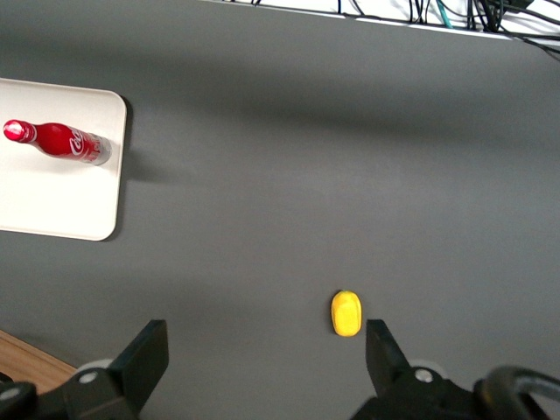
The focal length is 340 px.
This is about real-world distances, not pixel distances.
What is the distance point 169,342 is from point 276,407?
0.234 metres

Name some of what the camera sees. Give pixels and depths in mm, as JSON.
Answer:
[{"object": "bottle", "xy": [62, 142], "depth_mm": 482}, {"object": "tray", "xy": [52, 206], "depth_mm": 603}]

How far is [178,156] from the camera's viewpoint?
604 millimetres

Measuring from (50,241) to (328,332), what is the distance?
53.4 cm

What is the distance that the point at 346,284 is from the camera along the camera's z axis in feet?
2.030

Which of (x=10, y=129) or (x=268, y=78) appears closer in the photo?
(x=10, y=129)

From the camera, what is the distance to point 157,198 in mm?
607

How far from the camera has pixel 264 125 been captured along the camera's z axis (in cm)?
60.5

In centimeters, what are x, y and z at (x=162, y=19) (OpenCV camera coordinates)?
(-21.6, -33.9, 59.3)

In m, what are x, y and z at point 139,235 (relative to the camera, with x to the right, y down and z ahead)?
(-0.262, 0.046, 0.609)

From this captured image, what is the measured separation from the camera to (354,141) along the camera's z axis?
609 millimetres

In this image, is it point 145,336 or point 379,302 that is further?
point 379,302

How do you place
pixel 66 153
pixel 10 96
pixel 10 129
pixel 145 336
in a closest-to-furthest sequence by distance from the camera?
pixel 145 336, pixel 10 129, pixel 66 153, pixel 10 96

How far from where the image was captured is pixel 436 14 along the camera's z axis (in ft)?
1.989

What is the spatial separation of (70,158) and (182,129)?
0.183 m

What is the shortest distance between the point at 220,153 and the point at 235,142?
0.114 feet

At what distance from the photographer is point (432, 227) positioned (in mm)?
618

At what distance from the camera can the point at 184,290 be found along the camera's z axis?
0.614m
